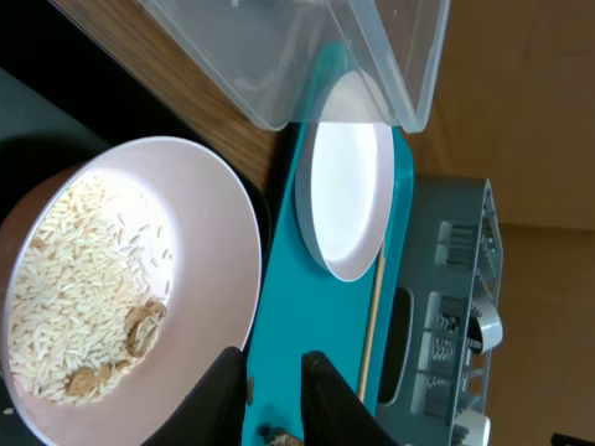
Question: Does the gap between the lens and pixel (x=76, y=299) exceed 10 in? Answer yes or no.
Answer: no

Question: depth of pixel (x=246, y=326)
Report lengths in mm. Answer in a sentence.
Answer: The range from the camera to pixel (x=246, y=326) is 196 mm.

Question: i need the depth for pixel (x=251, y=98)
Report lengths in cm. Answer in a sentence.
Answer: From where the picture was taken, pixel (x=251, y=98) is about 23.5 cm away.

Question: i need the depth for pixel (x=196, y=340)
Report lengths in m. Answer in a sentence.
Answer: Relative to the camera, pixel (x=196, y=340) sits at a depth of 0.197 m.

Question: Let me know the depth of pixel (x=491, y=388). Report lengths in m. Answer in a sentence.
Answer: The estimated depth of pixel (x=491, y=388) from the camera is 1.047 m.

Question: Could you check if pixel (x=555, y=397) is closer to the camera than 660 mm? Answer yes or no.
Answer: no

